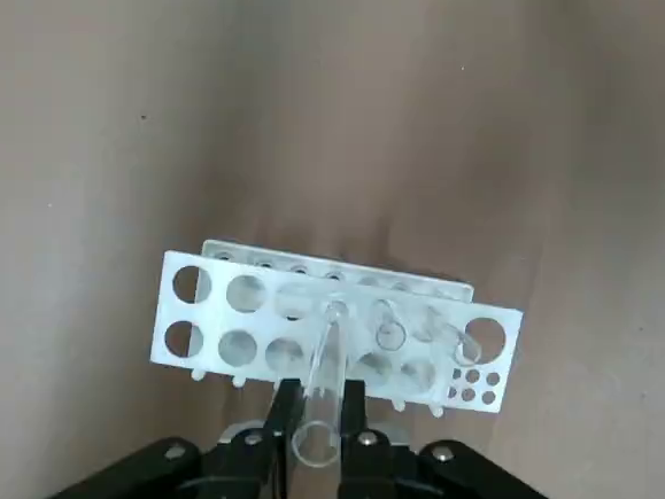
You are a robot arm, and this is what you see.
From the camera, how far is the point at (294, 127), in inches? 13.8 in
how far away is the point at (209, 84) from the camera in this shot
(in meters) 0.345 m
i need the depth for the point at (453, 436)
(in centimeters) 38.1 cm
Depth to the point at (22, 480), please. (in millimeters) 372 mm
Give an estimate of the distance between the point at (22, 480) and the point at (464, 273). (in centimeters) 40.6 cm
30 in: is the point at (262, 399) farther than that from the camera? no
